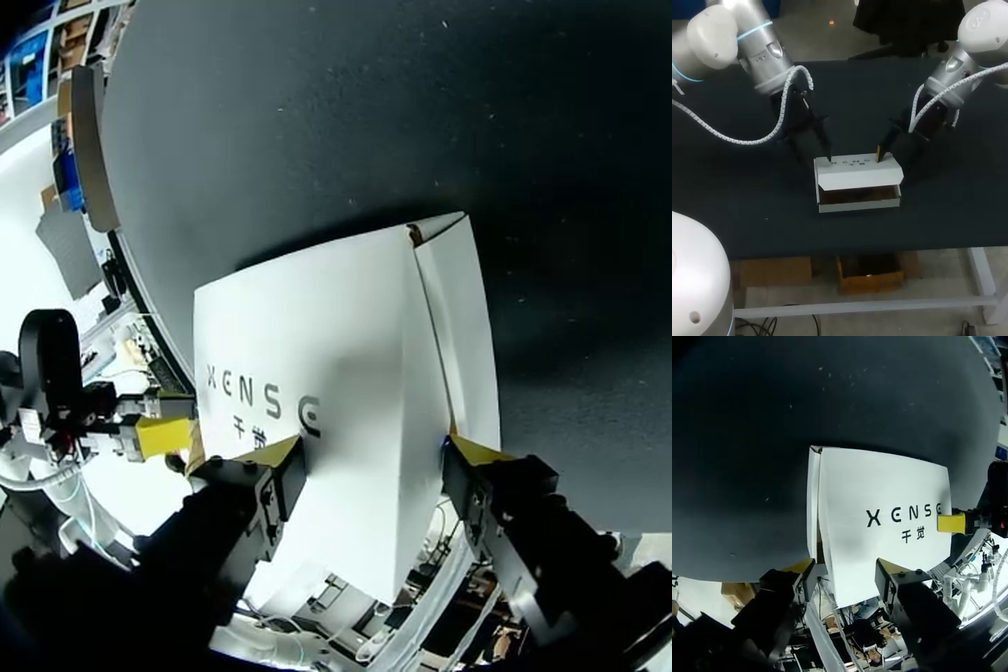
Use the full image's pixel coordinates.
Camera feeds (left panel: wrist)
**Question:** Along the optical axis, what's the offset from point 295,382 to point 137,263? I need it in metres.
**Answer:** ~0.430 m

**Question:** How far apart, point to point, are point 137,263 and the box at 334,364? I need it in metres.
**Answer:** ~0.666 m

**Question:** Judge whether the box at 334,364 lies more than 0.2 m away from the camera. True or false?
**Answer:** false

